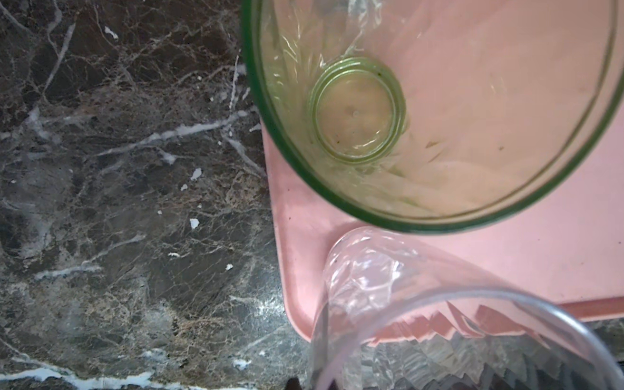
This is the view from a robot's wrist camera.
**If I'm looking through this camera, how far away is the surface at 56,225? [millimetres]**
216 mm

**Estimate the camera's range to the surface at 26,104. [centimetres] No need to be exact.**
21 cm

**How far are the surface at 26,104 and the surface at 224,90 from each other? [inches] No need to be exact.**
5 in

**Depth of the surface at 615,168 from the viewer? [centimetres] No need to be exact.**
21 cm

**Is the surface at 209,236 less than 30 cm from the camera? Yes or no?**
yes

